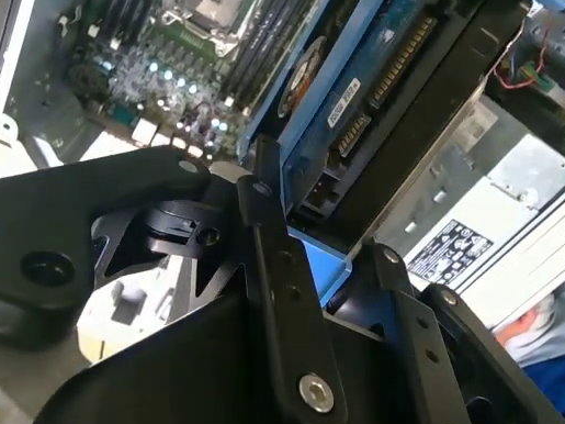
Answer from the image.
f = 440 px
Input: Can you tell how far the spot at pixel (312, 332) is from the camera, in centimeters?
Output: 7.7 cm.
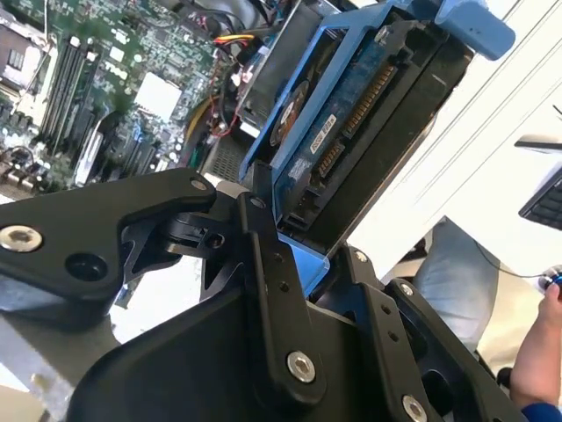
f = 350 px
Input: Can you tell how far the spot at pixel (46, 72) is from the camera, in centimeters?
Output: 41.4 cm.
